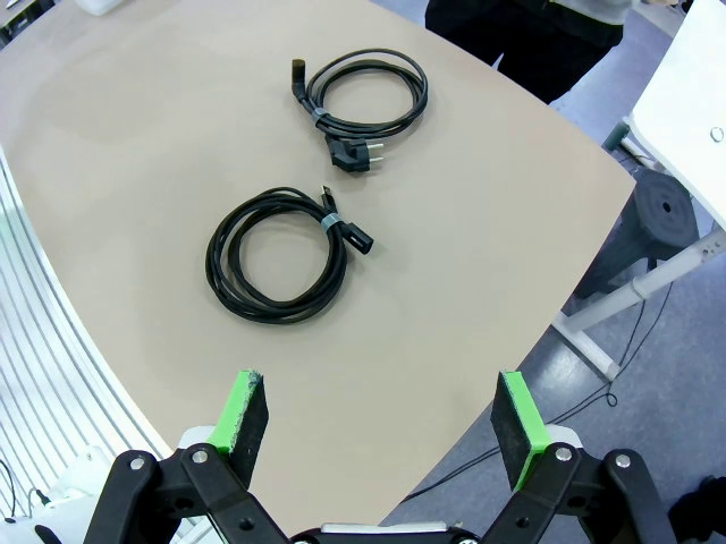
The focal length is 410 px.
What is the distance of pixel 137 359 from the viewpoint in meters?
0.362

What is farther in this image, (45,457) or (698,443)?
(698,443)

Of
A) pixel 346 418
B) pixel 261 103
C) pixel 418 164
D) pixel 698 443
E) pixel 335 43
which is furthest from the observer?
pixel 698 443

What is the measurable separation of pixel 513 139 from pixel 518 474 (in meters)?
0.441

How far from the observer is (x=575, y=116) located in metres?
1.624

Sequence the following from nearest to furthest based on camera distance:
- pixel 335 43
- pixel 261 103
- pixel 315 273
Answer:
pixel 315 273 < pixel 261 103 < pixel 335 43

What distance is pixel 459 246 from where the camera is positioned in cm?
40.7

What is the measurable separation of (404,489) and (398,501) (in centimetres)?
1.3

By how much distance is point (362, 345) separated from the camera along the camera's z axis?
1.222 ft

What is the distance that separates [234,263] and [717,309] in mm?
1877

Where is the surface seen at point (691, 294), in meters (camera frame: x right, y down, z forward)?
(1.347, 0.054, 1.307)

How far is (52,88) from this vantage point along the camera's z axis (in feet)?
1.649

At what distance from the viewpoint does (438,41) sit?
51.3cm

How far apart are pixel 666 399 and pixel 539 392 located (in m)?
0.559

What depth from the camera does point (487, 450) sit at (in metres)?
1.165

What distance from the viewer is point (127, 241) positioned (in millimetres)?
405

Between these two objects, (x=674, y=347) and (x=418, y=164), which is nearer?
(x=418, y=164)

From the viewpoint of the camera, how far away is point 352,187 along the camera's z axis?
42.8cm

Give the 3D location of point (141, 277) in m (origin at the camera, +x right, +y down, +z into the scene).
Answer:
(-0.237, -0.004, 0.391)

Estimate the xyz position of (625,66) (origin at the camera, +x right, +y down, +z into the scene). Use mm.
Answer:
(1498, -1233, 1779)

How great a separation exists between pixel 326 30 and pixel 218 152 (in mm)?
256

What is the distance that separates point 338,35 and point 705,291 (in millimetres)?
1729

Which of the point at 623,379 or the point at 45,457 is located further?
the point at 623,379
